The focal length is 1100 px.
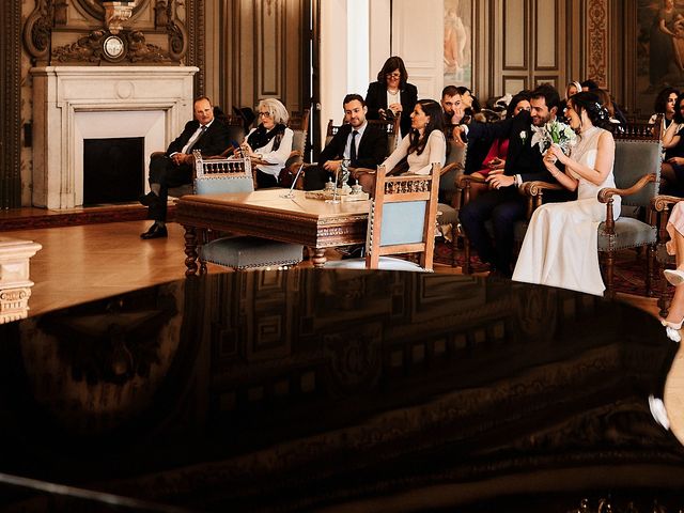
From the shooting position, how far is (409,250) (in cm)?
559

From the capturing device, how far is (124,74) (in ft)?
37.6

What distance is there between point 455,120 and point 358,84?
439 centimetres

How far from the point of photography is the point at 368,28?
42.1 ft

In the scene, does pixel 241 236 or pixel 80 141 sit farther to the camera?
pixel 80 141

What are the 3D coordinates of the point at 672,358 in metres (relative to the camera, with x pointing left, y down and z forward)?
(-0.66, 0.20, 2.20)

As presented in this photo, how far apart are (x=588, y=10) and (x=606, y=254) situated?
906cm

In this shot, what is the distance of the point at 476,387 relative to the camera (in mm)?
1946

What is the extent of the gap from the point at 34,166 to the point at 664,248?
23.1 feet

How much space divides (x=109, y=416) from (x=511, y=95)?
42.3 feet

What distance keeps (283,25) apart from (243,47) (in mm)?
562

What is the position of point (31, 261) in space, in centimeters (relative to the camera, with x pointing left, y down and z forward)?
(233, 4, 827)

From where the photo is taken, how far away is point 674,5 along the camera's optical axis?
1434cm

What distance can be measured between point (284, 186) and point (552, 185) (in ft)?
10.1

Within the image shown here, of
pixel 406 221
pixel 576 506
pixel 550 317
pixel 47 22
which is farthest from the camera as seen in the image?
pixel 47 22

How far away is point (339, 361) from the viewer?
6.83ft

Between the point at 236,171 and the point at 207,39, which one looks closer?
the point at 236,171

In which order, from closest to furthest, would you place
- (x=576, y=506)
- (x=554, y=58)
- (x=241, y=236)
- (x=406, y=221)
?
1. (x=576, y=506)
2. (x=406, y=221)
3. (x=241, y=236)
4. (x=554, y=58)

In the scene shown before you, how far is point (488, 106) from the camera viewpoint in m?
14.0

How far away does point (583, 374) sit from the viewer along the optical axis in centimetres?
204

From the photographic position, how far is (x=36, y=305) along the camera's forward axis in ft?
21.7

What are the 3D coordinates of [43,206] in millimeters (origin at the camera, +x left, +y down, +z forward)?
(3009, -501, 11125)
